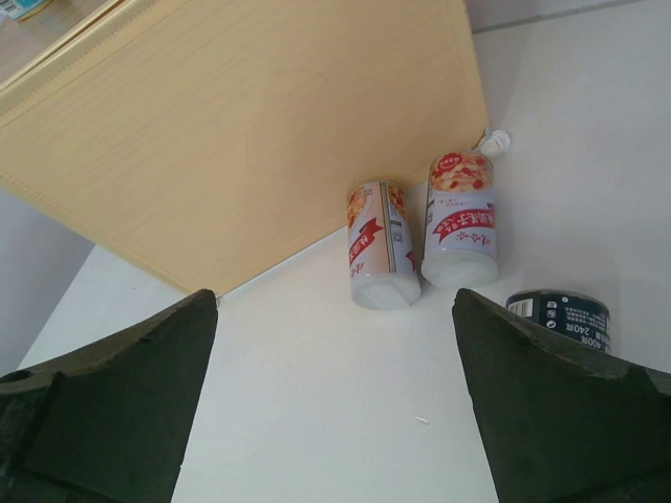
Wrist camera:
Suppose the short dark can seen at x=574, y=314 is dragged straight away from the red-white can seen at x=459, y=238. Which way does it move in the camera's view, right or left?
right
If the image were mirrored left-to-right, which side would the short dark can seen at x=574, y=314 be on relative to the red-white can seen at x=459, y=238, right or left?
left
